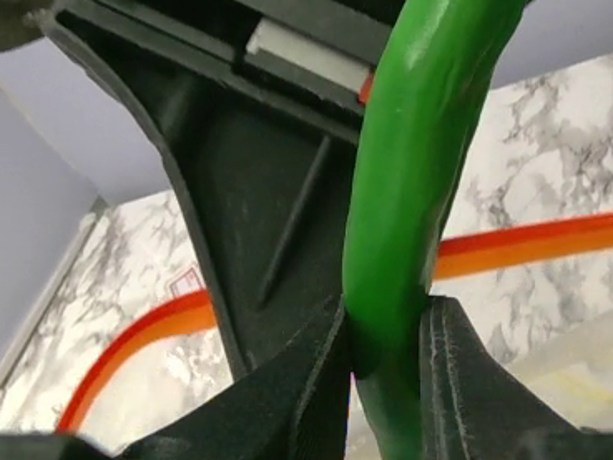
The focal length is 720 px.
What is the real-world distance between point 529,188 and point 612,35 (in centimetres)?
23.2

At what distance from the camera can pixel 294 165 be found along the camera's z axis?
0.188 m

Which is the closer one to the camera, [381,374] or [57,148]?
[381,374]

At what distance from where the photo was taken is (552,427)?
7.9cm

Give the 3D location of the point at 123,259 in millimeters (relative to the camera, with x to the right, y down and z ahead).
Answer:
(-190, 31, 804)

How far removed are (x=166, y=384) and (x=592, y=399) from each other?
35.2 cm

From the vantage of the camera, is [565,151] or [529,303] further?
[565,151]

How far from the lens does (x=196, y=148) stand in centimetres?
18.9

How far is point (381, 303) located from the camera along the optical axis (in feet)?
0.419

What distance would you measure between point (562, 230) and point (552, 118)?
461 mm

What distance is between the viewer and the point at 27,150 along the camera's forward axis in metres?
0.884

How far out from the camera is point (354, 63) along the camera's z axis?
0.562 feet

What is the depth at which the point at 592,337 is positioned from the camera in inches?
17.09

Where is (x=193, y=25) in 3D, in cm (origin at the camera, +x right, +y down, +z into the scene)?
(-2.7, -5.1, 18.6)

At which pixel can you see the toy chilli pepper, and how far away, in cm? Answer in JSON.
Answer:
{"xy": [426, 97], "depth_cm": 11.2}

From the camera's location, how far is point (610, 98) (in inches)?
23.19

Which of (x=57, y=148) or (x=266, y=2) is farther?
(x=57, y=148)

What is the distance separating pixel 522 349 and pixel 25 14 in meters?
0.350
